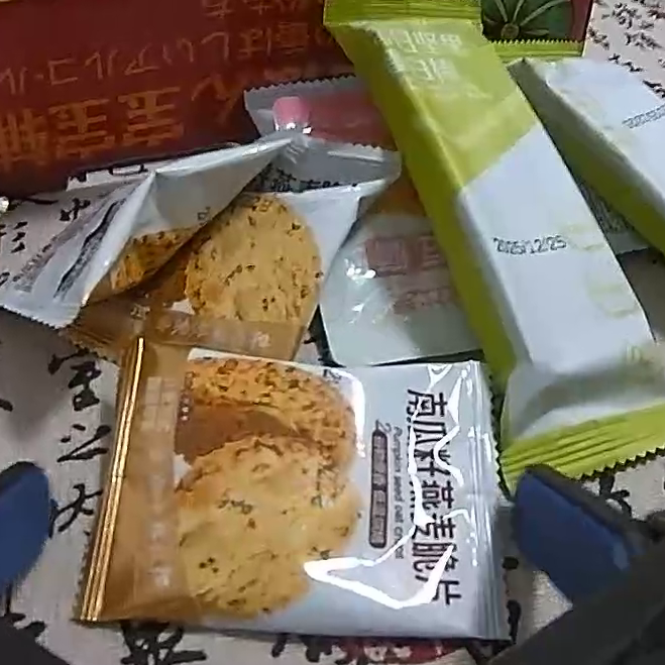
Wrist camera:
Measured from the camera, the closer of the cardboard box at (24,94) and the oat crisp packet at (270,494) is the oat crisp packet.
The length of the oat crisp packet at (270,494) is about 3.2 inches.
